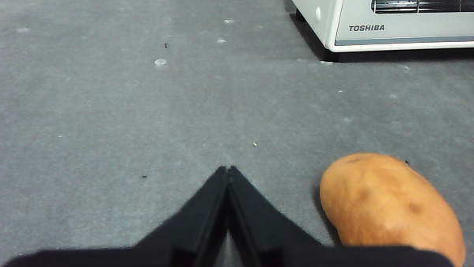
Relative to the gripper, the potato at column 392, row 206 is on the right.
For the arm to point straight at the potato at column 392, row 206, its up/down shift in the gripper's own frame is 4.8 cm down.
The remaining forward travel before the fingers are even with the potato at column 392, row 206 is 5.8 cm.
